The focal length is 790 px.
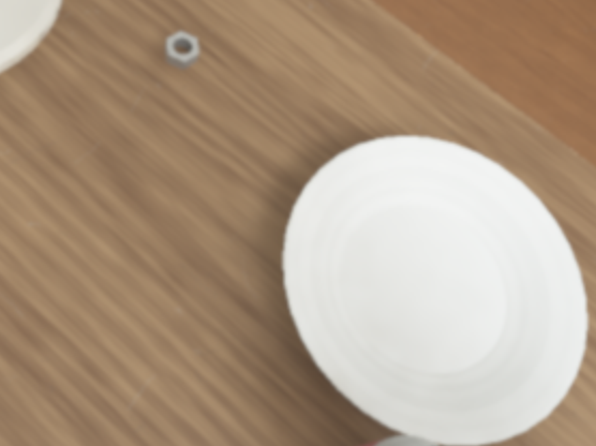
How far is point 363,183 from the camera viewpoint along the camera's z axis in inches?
18.65

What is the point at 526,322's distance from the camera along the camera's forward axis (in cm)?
47.4

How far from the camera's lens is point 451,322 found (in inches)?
18.39

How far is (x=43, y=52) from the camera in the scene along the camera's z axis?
0.463m

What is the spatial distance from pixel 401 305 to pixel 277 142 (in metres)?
0.117

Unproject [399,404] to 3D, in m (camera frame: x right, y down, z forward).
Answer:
(0.050, 0.090, 0.432)

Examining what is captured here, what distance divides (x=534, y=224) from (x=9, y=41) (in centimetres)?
32.5

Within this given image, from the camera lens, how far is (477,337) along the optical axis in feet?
1.536

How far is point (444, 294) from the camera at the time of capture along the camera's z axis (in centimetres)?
47.2

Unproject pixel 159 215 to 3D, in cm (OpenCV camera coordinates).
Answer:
(-7.8, -0.4, 44.7)

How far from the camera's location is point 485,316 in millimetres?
474

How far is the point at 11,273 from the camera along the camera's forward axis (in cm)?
41.5

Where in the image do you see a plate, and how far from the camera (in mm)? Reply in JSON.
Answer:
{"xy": [434, 290], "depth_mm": 471}
